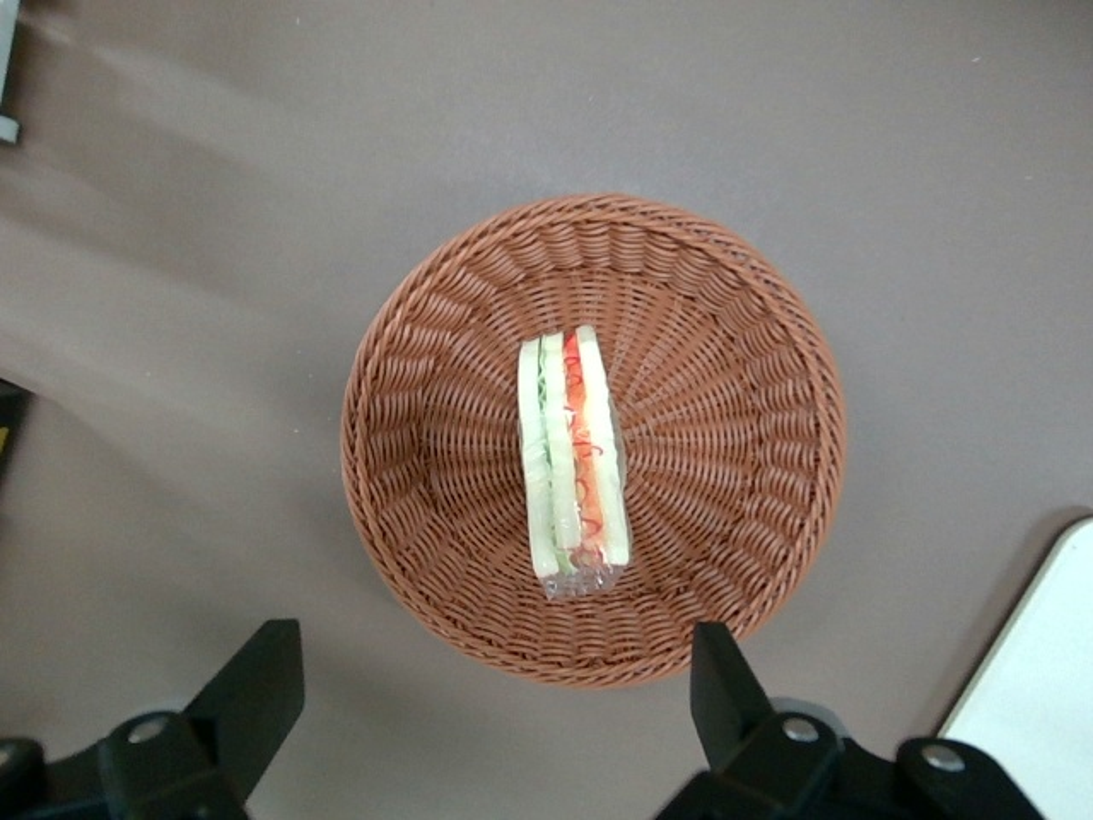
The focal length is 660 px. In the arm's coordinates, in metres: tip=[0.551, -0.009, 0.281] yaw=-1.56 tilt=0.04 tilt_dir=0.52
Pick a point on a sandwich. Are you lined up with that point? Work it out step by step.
Sandwich: at (576, 453)
Where the gripper would land: (532, 475)
Offset right in the picture ≈ 0.022 m
Offset up in the picture ≈ 0.010 m
Picture right, in the arm's axes = (cos(yaw), sin(yaw)) = (cos(-1.56), sin(-1.56)) = (0.011, -1.000)
Picture up, in the arm's axes = (-sin(yaw), cos(yaw)) = (1.000, 0.011)
Move = offset right × picture right + offset up × picture up = 0.022 × (0.011, -1.000) + 0.010 × (1.000, 0.011) = (0.010, -0.022) m
Target = tip + move = (0.551, -0.009) + (0.010, -0.022) = (0.561, -0.031) m
Length of the move = √(0.010² + (-0.022)²) = 0.024 m
Lined up (within 0.02 m)? 0.024 ≥ 0.02, so no
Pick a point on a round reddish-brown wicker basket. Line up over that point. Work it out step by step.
Round reddish-brown wicker basket: at (427, 511)
Where the gripper would land: (532, 475)
Offset right in the picture ≈ -0.073 m
Offset up in the picture ≈ -0.042 m
Picture right, in the arm's axes = (cos(yaw), sin(yaw)) = (cos(-1.56), sin(-1.56)) = (0.011, -1.000)
Picture up, in the arm's axes = (-sin(yaw), cos(yaw)) = (1.000, 0.011)
Move = offset right × picture right + offset up × picture up = -0.073 × (0.011, -1.000) + (-0.042) × (1.000, 0.011) = (-0.043, 0.073) m
Target = tip + move = (0.551, -0.009) + (-0.043, 0.073) = (0.508, 0.064) m
Length of the move = √((-0.043)² + 0.073²) = 0.085 m
Already lined up (within 0.02 m)? 0.085 ≥ 0.02, so no
